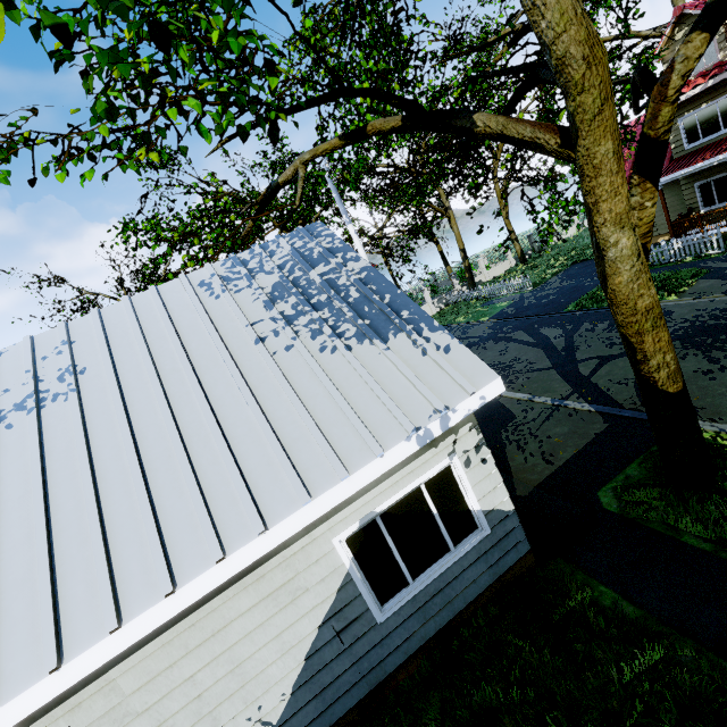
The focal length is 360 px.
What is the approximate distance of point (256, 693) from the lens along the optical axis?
421 cm

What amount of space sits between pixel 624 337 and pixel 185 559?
6.10 m

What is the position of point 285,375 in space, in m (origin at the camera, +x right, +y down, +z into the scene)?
(-1.06, 0.16, 4.95)

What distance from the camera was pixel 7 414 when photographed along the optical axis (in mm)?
4859

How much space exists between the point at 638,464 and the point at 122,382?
8814 mm

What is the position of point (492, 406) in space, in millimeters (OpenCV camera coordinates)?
(4098, 1354, 11555)

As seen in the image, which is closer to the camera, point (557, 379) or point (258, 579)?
point (258, 579)

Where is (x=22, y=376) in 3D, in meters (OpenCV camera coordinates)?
(-4.93, 0.19, 5.25)

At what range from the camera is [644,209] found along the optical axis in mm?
4648

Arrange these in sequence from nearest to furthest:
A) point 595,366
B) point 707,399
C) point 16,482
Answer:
point 16,482
point 707,399
point 595,366

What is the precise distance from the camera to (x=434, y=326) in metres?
5.32

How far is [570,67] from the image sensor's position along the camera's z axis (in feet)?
13.5

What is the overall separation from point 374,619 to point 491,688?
1505mm

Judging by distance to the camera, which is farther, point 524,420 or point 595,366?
point 595,366

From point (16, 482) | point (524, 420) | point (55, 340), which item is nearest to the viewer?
point (16, 482)

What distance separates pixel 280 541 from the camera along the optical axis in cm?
377

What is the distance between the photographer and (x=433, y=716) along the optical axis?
431cm

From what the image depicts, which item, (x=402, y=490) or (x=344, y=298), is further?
(x=344, y=298)

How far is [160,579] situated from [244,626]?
1.29 meters

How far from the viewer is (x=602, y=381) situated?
10.1 metres

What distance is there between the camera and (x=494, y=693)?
171 inches

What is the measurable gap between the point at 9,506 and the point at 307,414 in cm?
343

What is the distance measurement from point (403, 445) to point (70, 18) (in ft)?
15.5
